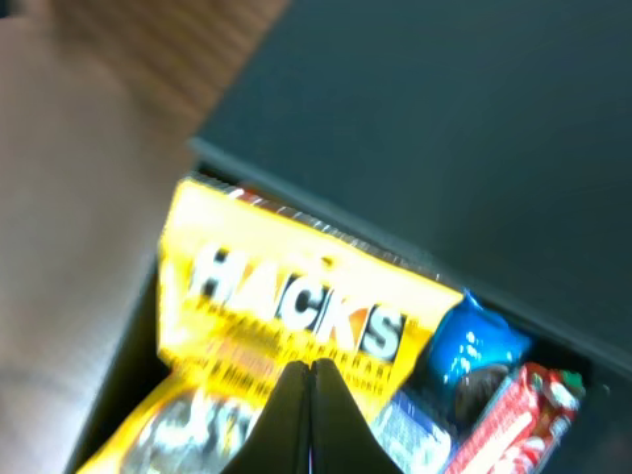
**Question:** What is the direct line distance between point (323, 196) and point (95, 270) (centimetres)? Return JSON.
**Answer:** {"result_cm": 18.4}

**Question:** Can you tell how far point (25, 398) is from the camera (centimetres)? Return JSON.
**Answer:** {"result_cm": 28.2}

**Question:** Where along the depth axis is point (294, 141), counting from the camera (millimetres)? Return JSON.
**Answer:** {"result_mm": 153}

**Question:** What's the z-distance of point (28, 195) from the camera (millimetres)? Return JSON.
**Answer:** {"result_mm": 264}

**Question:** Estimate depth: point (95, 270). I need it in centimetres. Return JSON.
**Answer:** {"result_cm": 26.2}

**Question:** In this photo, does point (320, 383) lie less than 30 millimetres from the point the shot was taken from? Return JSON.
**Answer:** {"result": false}

